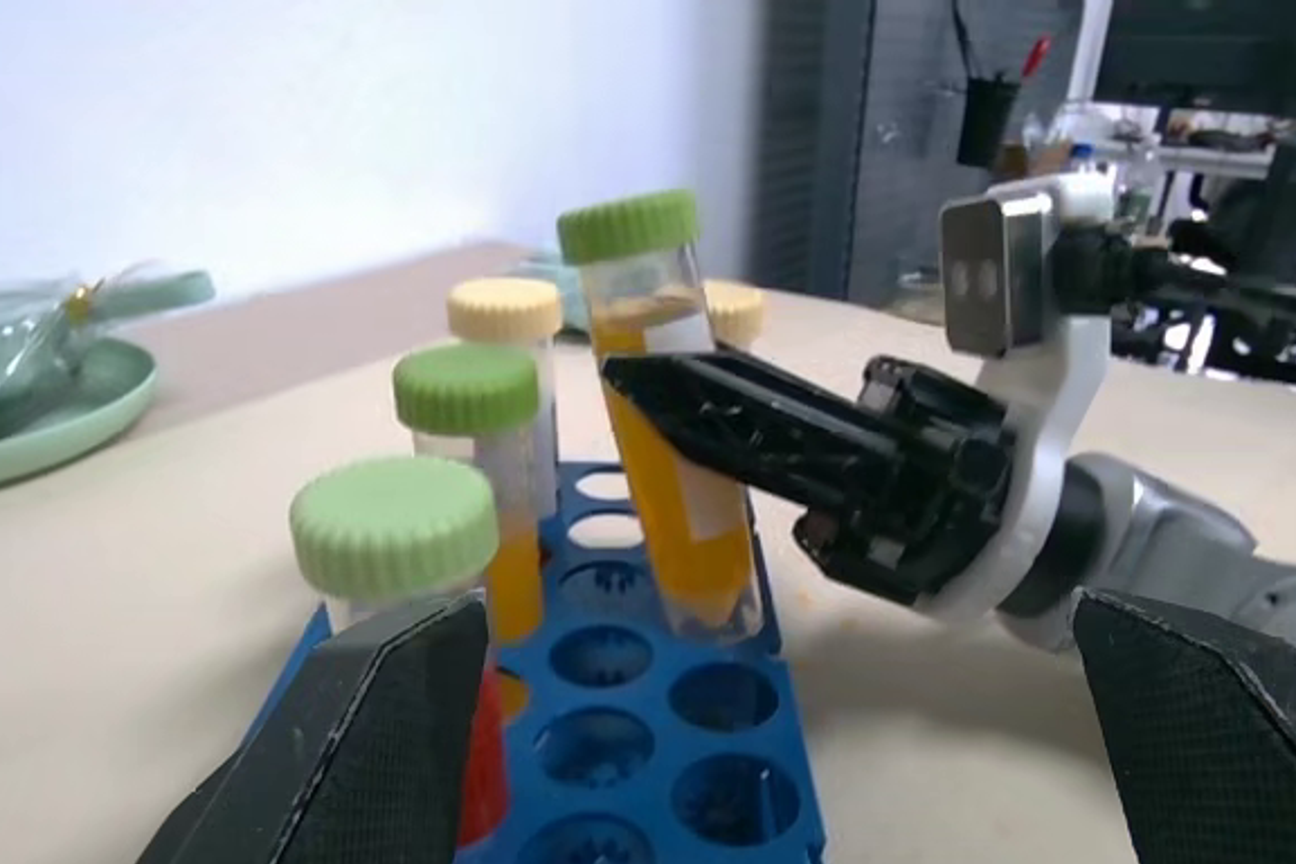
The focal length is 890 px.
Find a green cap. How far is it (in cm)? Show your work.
Location: (388, 527)
Edge pixels: (296, 547), (493, 508)
Span in the image = √((493 − 296)² + (547 − 508)²) = 201 px
Physical span ≈ 3.2 cm
Distance = focal length × physical span ÷ span in the image = 890 × 3.2 ÷ 201 = 14.2 cm
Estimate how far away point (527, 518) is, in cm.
22.8
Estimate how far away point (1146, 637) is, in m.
0.09
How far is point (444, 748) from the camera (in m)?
0.09
